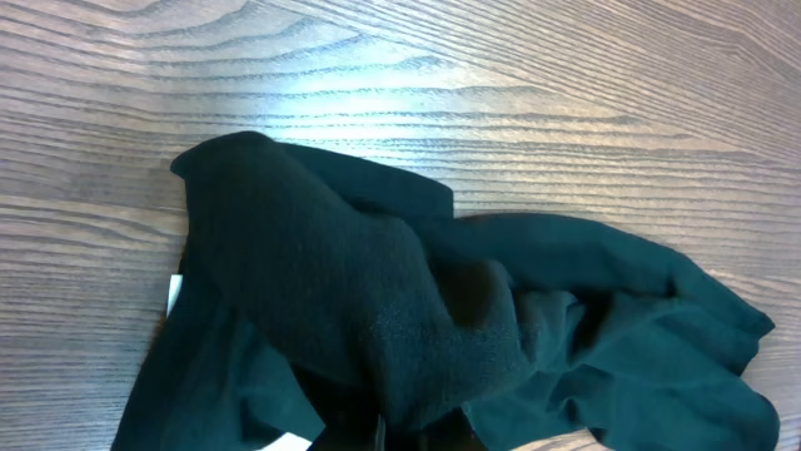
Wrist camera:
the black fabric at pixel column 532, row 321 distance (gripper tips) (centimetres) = 23.1
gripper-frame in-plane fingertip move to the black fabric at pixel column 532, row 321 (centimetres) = 9.8 right; 12.3 down
